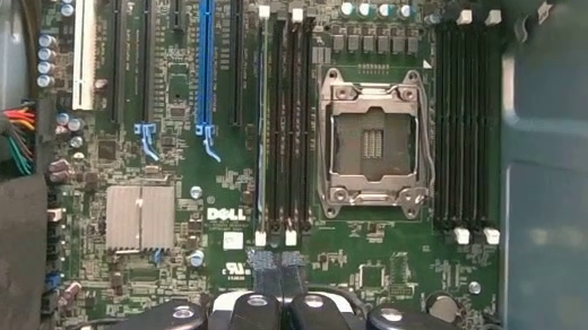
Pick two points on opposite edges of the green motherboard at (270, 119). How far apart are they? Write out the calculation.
Real size ≈ 25.8 cm
Edge pixels: (58, 119), (435, 120)
Size in the image = √((435 - 58)² + (120 - 119)²) = 377 px
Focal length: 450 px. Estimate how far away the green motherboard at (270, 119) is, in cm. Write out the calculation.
Distance from the camera = focal length × real size / size in the image = 450 × 25.8 / 377 = 30.8 cm
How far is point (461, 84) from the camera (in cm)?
31.2
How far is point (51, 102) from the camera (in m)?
0.298
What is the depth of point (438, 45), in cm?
31.1
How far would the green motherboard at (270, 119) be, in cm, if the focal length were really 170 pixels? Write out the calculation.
Distance from the camera = focal length × real size / size in the image = 170 × 25.8 / 377 = 11.6 cm
